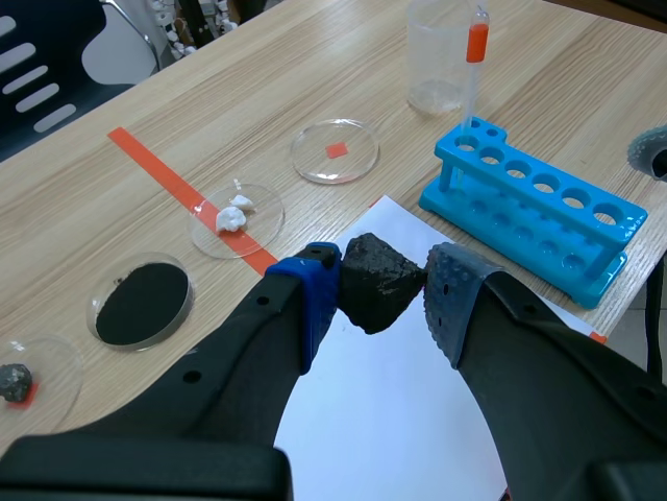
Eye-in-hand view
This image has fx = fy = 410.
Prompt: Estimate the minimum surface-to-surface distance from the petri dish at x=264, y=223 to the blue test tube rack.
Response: 0.125 m

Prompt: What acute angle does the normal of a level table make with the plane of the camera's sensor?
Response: 55 deg

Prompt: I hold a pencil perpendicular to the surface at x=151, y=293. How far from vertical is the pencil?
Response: 4 deg

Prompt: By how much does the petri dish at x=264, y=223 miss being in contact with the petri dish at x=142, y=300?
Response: 0.022 m

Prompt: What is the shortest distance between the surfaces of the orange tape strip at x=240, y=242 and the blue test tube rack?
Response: 0.137 m

